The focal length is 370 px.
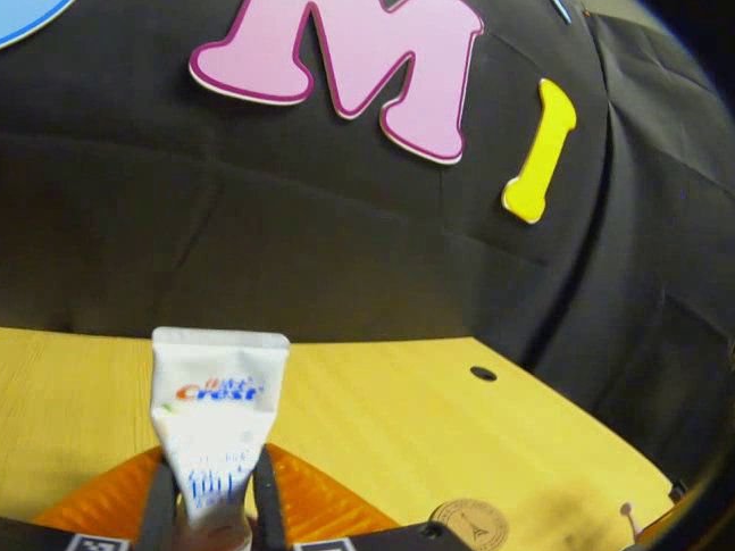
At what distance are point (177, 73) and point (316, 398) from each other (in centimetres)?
39.0

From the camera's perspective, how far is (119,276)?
30.2 cm

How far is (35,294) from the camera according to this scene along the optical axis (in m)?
0.26

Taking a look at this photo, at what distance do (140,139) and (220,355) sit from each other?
25.9 centimetres

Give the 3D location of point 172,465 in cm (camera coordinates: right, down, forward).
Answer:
(-6.0, 7.5, 9.5)

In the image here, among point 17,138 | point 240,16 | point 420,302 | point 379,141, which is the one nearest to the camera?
point 17,138

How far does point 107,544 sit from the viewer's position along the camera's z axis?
45mm

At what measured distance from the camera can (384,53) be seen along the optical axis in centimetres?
33.3

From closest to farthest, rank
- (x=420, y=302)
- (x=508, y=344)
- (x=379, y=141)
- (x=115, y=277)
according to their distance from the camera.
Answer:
(x=115, y=277) < (x=379, y=141) < (x=420, y=302) < (x=508, y=344)

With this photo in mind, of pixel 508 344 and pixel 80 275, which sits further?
pixel 508 344

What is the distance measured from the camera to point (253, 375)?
113mm

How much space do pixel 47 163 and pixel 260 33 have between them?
23.8 cm

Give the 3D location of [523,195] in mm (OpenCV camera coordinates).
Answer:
(280, -148, 577)

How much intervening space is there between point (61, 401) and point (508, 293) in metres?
0.74

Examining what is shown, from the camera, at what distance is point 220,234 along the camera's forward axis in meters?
0.34

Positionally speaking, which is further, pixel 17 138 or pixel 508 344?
pixel 508 344

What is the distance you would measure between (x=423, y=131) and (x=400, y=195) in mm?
95

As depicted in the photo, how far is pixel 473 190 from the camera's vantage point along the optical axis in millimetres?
503

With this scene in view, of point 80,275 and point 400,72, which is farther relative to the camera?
point 400,72

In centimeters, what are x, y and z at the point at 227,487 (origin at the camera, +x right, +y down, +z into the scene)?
(-4.1, 8.5, 10.1)

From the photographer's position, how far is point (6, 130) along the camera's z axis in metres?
0.17

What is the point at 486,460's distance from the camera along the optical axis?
351mm

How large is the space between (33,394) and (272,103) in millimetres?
379
